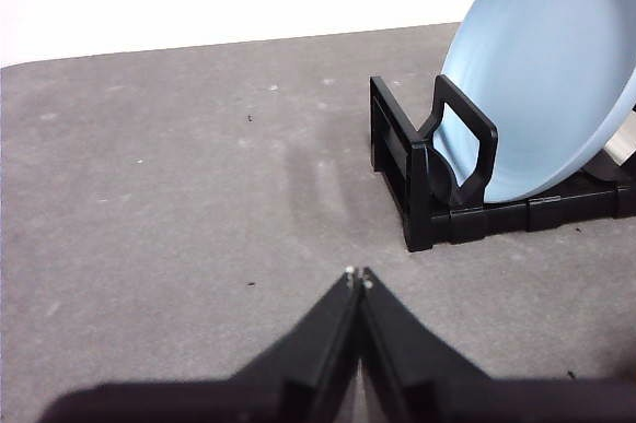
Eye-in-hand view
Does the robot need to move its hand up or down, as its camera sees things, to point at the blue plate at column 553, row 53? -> Needs to go up.
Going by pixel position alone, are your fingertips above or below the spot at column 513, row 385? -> In the photo, the fingertips are above the spot at column 513, row 385.
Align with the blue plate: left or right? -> For the blue plate, it's right.
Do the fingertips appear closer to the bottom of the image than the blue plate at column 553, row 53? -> Yes.
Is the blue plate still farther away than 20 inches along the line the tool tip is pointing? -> no
